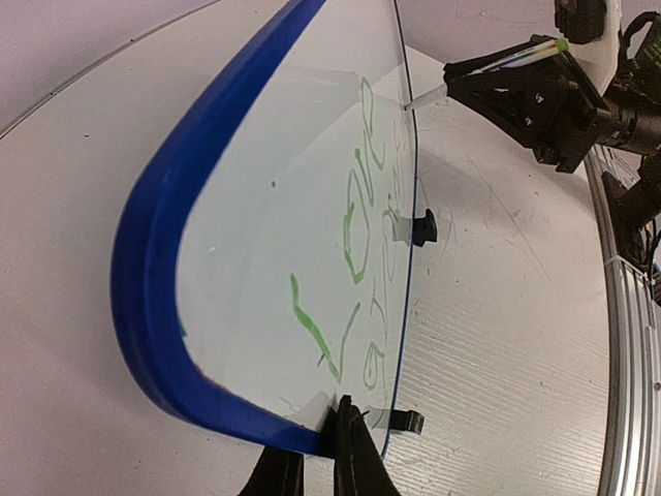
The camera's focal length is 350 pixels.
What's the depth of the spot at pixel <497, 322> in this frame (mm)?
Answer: 282 millimeters
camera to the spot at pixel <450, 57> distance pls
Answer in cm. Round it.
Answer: 55 centimeters
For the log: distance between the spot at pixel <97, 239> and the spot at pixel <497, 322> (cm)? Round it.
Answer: 34 centimeters
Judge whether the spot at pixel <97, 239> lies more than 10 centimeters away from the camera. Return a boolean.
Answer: True
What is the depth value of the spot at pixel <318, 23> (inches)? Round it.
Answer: 3 inches
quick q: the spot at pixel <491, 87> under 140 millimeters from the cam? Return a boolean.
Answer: False
